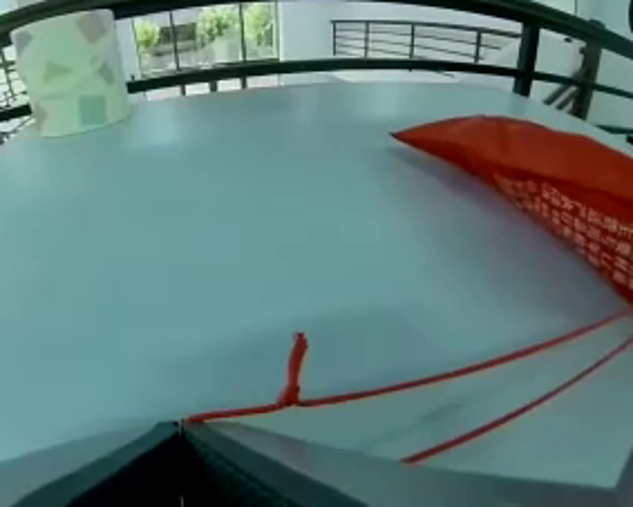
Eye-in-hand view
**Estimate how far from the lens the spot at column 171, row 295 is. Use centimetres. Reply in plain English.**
I'd estimate 16.5 centimetres.

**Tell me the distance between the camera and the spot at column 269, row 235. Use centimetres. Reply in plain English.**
Somewhere near 22.2 centimetres.

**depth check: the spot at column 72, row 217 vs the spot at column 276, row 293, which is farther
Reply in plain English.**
Farther: the spot at column 72, row 217

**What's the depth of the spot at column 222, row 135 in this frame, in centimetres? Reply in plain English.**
The camera is 39.3 centimetres from the spot at column 222, row 135.

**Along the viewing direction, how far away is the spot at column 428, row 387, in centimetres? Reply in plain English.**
Depth: 14.5 centimetres.

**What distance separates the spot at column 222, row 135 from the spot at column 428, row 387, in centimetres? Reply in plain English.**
They're about 35.5 centimetres apart.

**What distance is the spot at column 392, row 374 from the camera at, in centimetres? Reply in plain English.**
Roughly 14.8 centimetres.

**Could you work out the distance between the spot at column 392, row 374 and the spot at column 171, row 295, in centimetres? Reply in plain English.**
They're about 11.3 centimetres apart.

